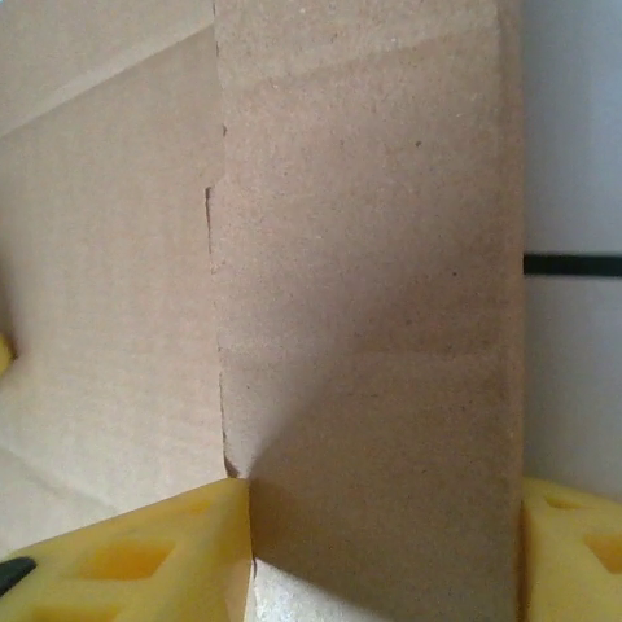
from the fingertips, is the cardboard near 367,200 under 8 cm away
Yes

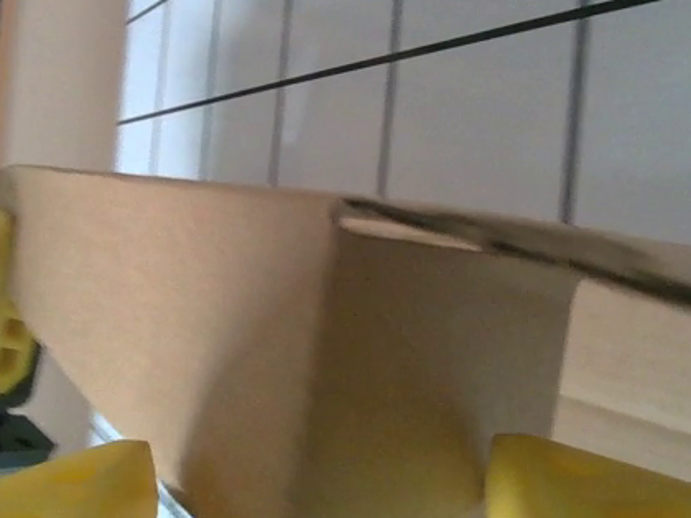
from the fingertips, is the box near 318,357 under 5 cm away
Yes

